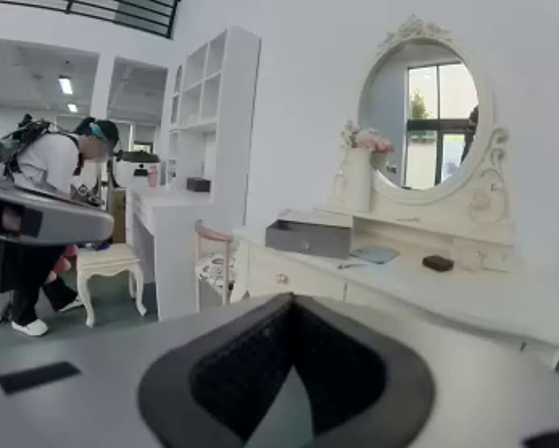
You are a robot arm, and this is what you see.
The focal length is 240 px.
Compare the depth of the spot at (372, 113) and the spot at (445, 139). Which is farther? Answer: The spot at (372, 113).
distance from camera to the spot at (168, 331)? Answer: 0.08 meters.
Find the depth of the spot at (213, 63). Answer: 1.41 meters.
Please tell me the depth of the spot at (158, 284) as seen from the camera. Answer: 1.30 meters.
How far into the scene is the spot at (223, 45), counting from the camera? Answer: 1.31 meters.
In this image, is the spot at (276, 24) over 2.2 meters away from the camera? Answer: Nope.
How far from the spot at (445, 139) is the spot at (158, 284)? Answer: 1.52 meters.
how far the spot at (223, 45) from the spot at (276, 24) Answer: 0.38 meters.
